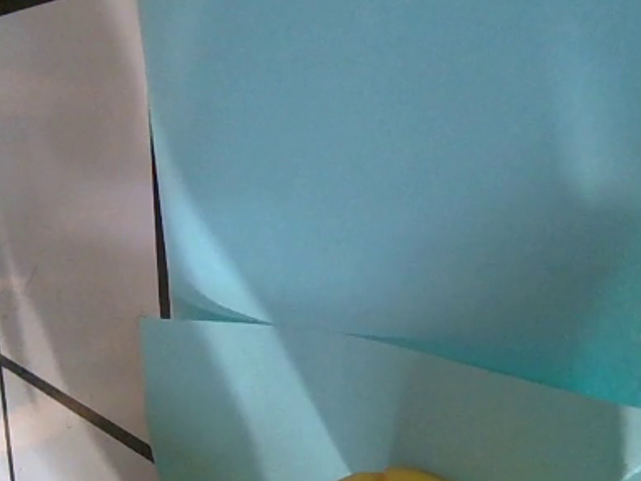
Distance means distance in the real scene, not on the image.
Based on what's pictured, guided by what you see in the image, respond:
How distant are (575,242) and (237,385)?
0.068 meters

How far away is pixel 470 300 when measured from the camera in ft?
0.260

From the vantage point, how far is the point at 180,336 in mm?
125

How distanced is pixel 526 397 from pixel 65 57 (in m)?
0.125

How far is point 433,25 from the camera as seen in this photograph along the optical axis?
7.9 cm

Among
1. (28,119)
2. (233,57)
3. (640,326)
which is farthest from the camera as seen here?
(28,119)

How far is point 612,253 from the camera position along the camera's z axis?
0.216ft

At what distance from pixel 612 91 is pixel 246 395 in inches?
3.03

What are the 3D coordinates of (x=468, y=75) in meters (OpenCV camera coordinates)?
(0.017, -0.019, 0.076)

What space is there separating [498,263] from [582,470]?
0.082 ft

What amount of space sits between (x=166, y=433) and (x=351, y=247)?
0.067m

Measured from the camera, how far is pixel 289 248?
4.03 inches

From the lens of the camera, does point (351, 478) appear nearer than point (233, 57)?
Yes

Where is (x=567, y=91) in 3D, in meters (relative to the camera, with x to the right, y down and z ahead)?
(0.026, -0.016, 0.068)

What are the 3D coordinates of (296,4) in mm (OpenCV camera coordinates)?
(-3, -34, 96)

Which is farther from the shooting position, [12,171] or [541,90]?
[12,171]

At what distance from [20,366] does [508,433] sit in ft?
0.539

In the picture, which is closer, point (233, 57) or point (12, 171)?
point (233, 57)

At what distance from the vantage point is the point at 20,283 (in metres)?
0.188

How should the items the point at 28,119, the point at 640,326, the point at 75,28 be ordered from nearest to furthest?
1. the point at 640,326
2. the point at 75,28
3. the point at 28,119

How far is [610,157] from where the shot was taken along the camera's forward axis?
0.213 feet

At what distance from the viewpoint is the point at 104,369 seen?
0.157m

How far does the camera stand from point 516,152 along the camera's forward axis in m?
0.073
